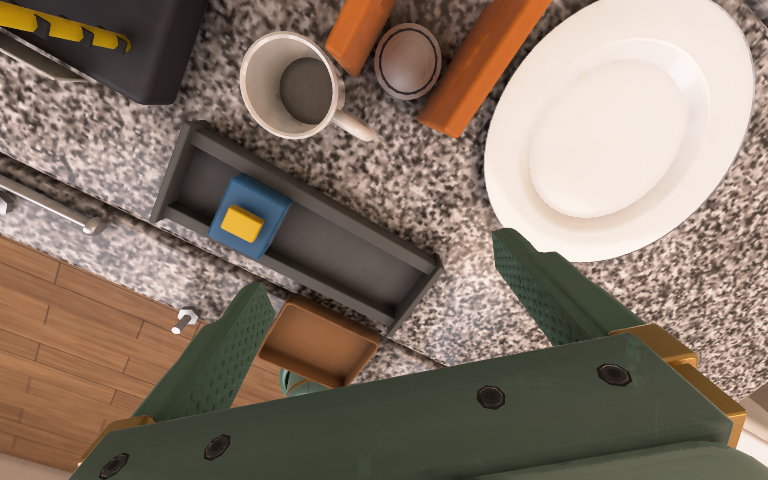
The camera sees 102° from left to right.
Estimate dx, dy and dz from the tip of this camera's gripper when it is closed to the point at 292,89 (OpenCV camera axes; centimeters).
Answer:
(-8.4, -15.9, 14.5)

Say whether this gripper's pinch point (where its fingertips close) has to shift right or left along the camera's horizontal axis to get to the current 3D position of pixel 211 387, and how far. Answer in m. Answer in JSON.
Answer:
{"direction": "left", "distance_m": 0.054}

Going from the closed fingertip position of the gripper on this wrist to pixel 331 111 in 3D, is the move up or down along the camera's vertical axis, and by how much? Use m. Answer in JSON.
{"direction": "up", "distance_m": 0.111}

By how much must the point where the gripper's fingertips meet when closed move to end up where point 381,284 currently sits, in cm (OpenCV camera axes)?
(0.0, 3.7, 22.8)

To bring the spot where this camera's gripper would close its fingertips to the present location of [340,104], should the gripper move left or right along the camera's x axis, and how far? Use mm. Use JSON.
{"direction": "left", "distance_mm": 34}

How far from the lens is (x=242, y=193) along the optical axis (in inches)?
11.53

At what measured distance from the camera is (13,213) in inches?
13.55

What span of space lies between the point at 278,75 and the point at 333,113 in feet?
0.312

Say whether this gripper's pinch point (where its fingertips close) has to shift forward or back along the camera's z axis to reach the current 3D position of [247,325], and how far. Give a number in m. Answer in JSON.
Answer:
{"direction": "back", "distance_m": 0.021}

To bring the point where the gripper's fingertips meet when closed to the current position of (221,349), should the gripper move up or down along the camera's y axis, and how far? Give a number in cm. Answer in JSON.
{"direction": "down", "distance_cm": 2.2}

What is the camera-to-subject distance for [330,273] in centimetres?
37.2

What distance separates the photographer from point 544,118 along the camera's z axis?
0.313m

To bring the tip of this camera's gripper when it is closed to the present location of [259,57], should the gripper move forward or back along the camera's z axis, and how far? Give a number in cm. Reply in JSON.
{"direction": "forward", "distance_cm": 7.7}

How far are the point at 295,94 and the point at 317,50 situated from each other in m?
0.092

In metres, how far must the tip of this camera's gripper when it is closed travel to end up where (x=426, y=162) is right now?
0.212

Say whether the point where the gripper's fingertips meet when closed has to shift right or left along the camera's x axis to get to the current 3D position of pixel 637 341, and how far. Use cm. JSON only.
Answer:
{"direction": "right", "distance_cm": 4.9}

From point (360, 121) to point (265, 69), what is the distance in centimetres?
8.7

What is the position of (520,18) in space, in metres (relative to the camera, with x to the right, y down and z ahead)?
(0.072, -0.117, 0.166)

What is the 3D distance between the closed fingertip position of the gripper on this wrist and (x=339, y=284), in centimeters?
23.0

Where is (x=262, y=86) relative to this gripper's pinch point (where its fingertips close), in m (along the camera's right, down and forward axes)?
(-0.096, -0.142, 0.103)
